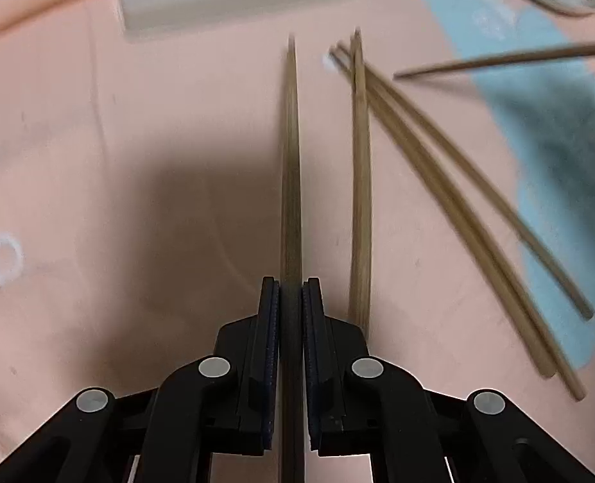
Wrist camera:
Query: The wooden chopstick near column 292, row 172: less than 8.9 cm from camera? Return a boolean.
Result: false
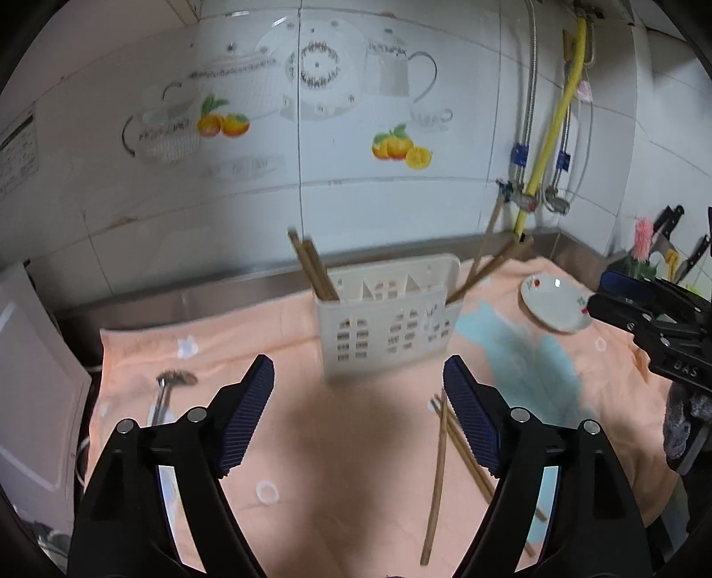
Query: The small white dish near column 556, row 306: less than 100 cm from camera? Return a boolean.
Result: true
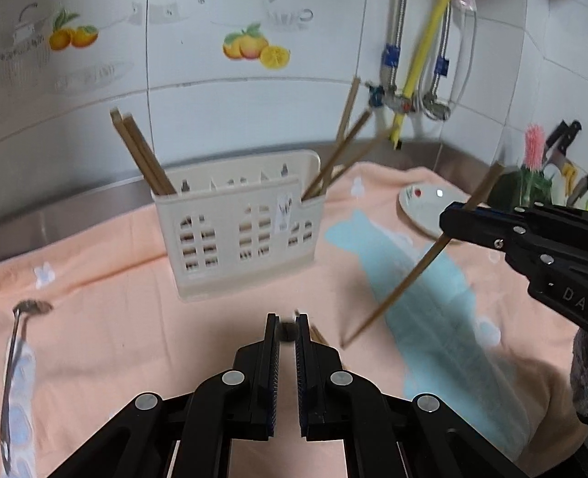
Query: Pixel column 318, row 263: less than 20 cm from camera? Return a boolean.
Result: false
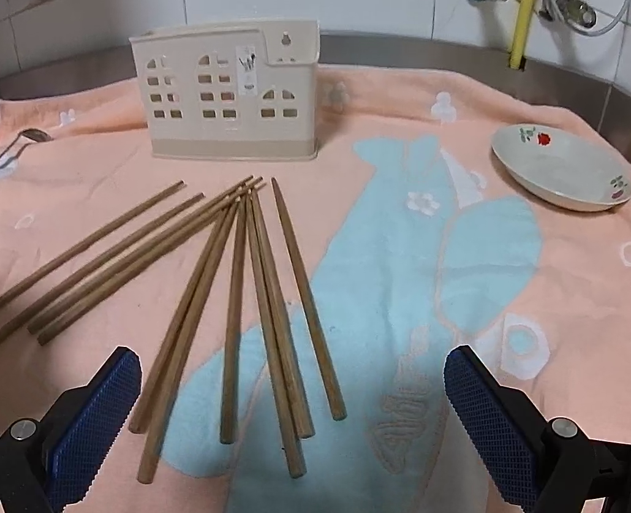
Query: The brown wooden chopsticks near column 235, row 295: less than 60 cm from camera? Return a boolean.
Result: true
